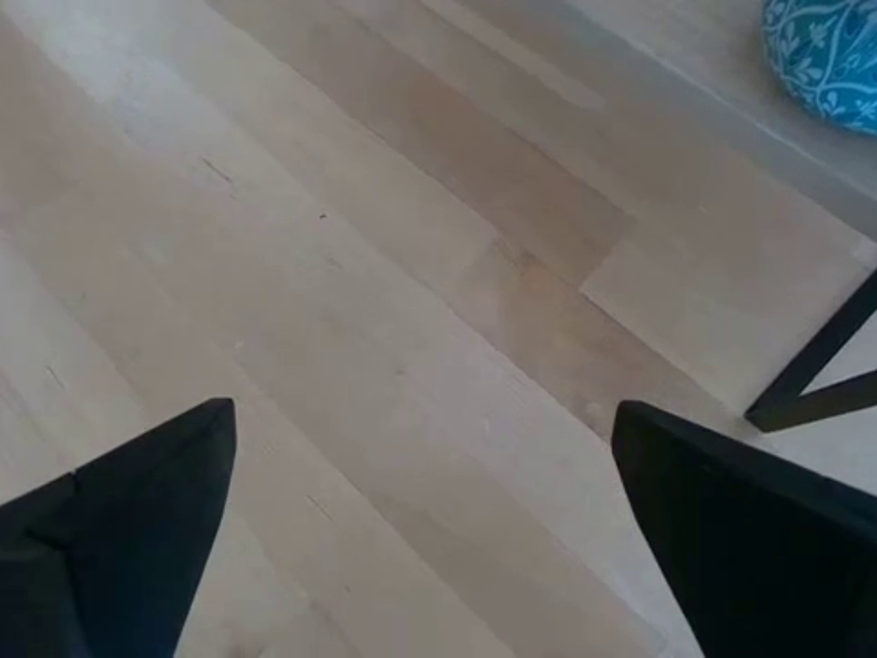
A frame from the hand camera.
Q1. What vertical offset, in the gripper frame, lies between the round light blue patterned holder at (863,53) and the gripper's approach axis?
A1. 0.065 m up in the wrist view.

Q2. What lateral offset separates the round light blue patterned holder from the gripper's fingertips?
A2. 0.085 m to the right, approximately.

Q3. Determine if the end effector, advanced 0.063 m along its pointing direction, would still be short of the round light blue patterned holder.
A3. No

